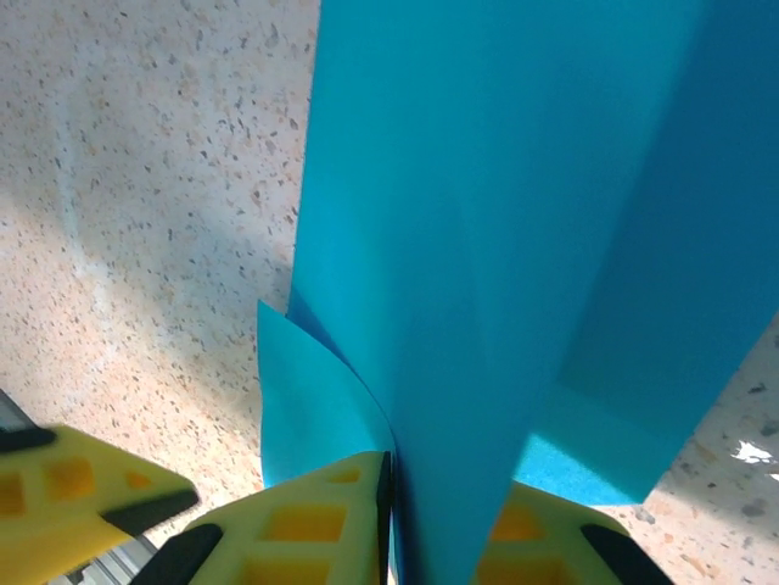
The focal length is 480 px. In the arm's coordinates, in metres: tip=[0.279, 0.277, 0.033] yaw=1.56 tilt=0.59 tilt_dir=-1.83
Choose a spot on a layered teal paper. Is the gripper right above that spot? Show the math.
Layered teal paper: at (539, 212)
Where the gripper would land: (398, 474)
Error right in the picture ≈ 0.016 m
Error up in the picture ≈ 0.049 m
Picture right, in the arm's axes = (cos(yaw), sin(yaw)) = (cos(1.56), sin(1.56)) = (0.011, 1.000)
Picture up, in the arm's axes = (-sin(yaw), cos(yaw)) = (-1.000, 0.011)
Move = error right · picture right + error up · picture up = 0.016 · (0.011, 1.000) + 0.049 · (-1.000, 0.011) = (-0.049, 0.017) m
Goal = tip + move = (0.279, 0.277) + (-0.049, 0.017) = (0.230, 0.294) m
Length of the move = √((-0.049)² + 0.017²) = 0.052 m
Lined up (within 0.02 m)? 0.052 ≥ 0.02, so no
